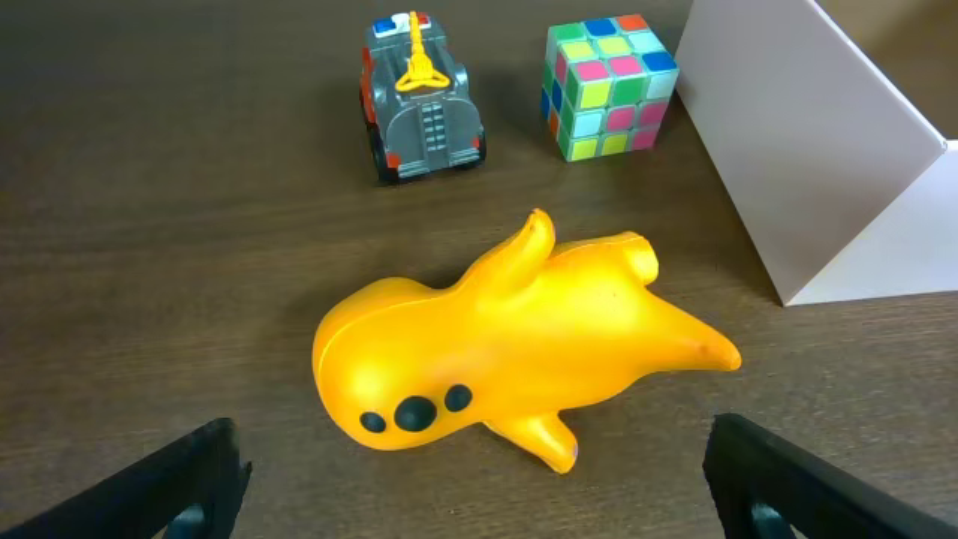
**Question:** Subtracting the camera distance of the coloured puzzle cube at column 606, row 86 from that of the yellow squishy animal toy, is the result negative or positive?
**Answer:** Negative

**Question:** If this image were a map with north pointing up, which of the coloured puzzle cube at column 606, row 86 or the yellow squishy animal toy would lie further north?
**Answer:** The coloured puzzle cube

**Question:** If someone said the coloured puzzle cube at column 606, row 86 is nearer the camera than the yellow squishy animal toy, would they be wrong or right?
**Answer:** Wrong

**Question:** To measure how far the coloured puzzle cube at column 606, row 86 is from the gripper, holding the tape's zero end at the gripper, which way would the tape run as seen from the camera, left or right?
**Answer:** Right

